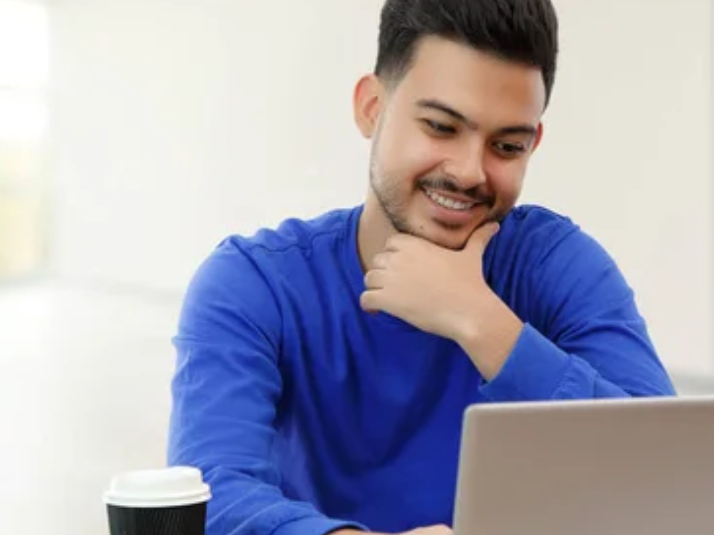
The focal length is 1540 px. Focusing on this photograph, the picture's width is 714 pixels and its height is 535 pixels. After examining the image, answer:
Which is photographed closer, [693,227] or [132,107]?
[693,227]

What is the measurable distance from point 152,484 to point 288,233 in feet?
1.86

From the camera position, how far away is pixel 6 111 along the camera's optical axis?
13.0m

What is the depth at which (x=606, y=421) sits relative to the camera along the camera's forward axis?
991 millimetres

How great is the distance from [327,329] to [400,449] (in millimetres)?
154

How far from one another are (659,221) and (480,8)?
18.6 ft

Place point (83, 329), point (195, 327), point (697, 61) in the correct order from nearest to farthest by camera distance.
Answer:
point (195, 327) < point (697, 61) < point (83, 329)

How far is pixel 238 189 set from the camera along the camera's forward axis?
10.8 metres

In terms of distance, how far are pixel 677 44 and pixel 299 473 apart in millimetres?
5532

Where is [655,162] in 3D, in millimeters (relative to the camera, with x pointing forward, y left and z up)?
(7053, -1383, 488)

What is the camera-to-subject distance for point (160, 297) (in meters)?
11.8

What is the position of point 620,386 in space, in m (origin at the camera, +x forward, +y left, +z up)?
(1.60, -0.28, -0.13)

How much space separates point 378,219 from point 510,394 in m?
0.30

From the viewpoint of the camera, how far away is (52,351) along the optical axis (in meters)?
8.28

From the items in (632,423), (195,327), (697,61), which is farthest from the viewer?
(697,61)

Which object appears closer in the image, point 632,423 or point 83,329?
point 632,423

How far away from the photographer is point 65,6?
12820 mm

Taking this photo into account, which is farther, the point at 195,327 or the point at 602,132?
the point at 602,132

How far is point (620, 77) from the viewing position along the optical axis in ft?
23.4

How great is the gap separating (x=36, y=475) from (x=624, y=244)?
11.1 ft

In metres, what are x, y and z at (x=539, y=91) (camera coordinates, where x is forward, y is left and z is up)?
(1.57, -0.19, 0.18)

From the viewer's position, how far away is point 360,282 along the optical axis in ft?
5.46

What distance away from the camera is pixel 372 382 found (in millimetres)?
1649
